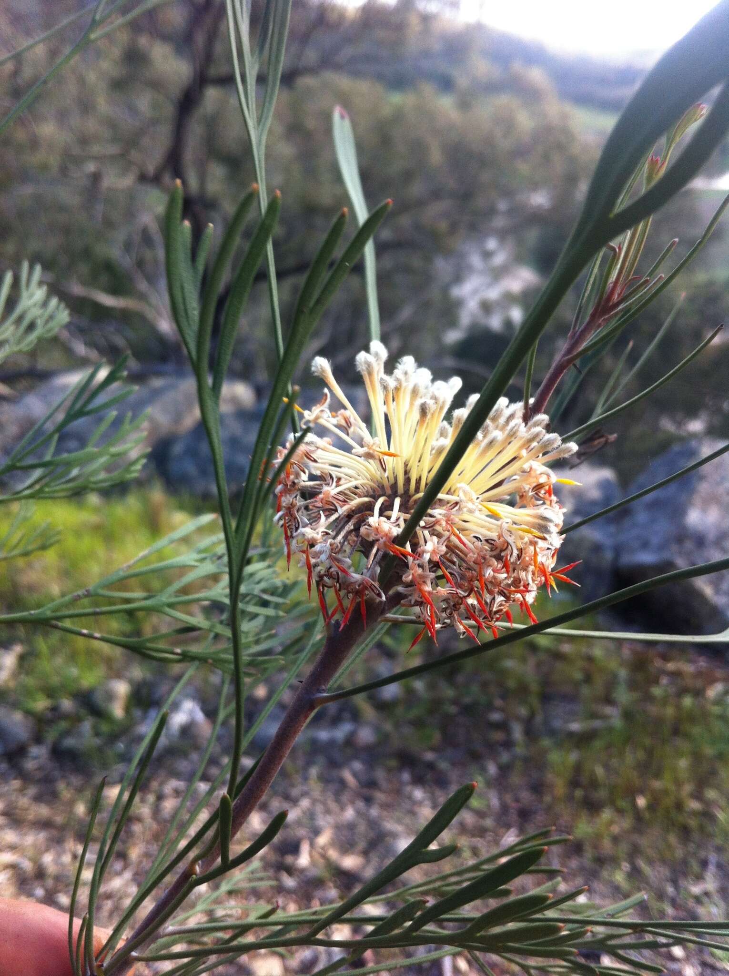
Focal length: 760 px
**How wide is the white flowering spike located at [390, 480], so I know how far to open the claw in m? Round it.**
The white flowering spike located at [390, 480]: about 0.05 m.

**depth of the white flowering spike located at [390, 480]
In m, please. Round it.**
Estimated at 0.13 m.

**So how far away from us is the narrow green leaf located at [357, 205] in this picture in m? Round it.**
Depth: 0.14 m.

